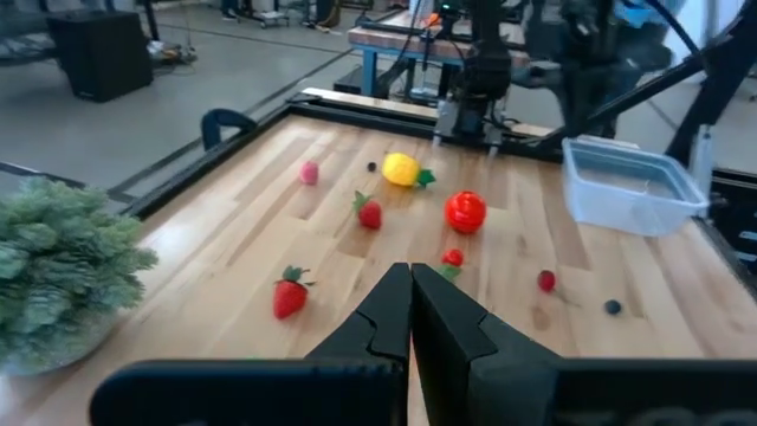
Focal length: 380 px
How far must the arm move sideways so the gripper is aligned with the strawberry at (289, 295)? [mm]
Looks like 99 mm to the left.
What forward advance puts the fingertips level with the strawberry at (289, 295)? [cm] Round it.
Something like 22 cm.
